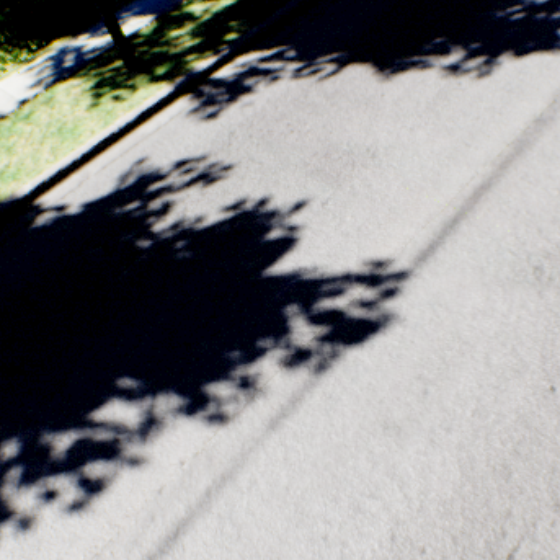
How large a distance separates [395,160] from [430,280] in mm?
1685

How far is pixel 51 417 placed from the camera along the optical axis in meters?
4.54

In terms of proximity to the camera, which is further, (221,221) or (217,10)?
(217,10)

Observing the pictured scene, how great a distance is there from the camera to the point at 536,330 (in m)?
3.81

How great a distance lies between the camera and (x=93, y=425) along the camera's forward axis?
14.3ft

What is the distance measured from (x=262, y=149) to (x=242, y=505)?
415cm

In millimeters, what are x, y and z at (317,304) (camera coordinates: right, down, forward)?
(344, 234, 4564)

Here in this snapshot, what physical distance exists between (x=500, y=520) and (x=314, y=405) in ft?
5.01

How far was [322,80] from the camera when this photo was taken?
22.9 feet

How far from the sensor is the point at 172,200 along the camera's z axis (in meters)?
6.15

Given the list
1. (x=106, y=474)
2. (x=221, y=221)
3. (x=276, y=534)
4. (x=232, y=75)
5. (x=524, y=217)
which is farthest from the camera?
(x=232, y=75)

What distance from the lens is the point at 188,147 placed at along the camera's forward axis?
678 cm

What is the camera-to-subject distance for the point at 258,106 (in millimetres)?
6979

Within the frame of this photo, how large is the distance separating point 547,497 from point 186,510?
245 cm

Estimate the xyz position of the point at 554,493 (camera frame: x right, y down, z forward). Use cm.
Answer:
(174, 135, 301)

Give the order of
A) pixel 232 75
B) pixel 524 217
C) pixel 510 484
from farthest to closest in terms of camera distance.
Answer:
pixel 232 75 → pixel 524 217 → pixel 510 484

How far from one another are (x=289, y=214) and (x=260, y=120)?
1873 mm

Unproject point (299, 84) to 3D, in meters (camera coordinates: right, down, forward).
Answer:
(0.29, -2.45, 7.08)

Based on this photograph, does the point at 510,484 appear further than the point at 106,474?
No

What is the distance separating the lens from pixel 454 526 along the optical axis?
3049 millimetres

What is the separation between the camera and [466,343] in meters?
3.90

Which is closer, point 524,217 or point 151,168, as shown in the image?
point 524,217

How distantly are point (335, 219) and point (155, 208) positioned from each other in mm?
2134
